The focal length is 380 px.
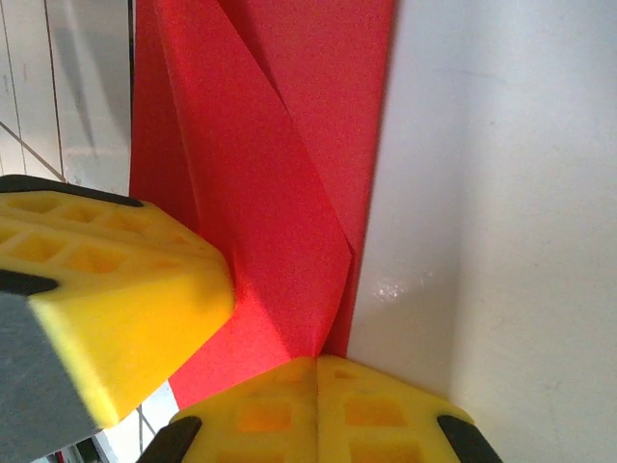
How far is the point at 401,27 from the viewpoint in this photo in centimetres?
6.4

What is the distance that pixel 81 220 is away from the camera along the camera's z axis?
10.1 cm

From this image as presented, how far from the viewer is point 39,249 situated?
0.275ft

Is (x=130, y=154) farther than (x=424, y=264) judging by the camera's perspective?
Yes

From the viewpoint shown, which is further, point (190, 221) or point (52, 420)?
point (190, 221)

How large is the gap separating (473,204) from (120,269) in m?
0.071

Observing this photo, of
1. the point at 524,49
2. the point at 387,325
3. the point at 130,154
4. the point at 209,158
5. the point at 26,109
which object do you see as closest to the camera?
the point at 524,49

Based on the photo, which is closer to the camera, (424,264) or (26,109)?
(424,264)

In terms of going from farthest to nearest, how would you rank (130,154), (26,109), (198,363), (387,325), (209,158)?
1. (26,109)
2. (130,154)
3. (198,363)
4. (209,158)
5. (387,325)

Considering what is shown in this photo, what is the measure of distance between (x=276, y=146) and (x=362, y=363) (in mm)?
52

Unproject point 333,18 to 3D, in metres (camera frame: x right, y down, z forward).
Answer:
(0.005, -0.041, 0.072)

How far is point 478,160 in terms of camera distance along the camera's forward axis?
0.060 meters

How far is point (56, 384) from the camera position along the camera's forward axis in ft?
0.245

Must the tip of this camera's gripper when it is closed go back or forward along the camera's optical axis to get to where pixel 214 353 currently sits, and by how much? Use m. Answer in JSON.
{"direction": "forward", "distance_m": 0.027}

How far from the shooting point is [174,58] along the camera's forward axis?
100mm

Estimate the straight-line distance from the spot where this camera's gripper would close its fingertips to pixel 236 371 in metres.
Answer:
0.032

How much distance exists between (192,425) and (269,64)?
0.074 m

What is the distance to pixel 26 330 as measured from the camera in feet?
0.225

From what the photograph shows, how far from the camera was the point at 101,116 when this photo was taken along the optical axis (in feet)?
0.542

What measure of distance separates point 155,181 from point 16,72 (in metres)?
0.213

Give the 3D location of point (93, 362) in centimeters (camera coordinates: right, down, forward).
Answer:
(-4.2, 2.5, 7.4)

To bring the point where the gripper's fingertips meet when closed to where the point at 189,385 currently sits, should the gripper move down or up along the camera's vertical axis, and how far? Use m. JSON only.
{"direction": "down", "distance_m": 0.019}

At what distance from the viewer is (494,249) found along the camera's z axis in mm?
61

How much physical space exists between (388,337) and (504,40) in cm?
5.6

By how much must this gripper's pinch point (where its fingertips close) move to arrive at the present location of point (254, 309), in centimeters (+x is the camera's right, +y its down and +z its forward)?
(-1.6, -1.5, 0.8)

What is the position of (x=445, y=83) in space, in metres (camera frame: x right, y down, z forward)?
(0.022, -0.024, 0.061)
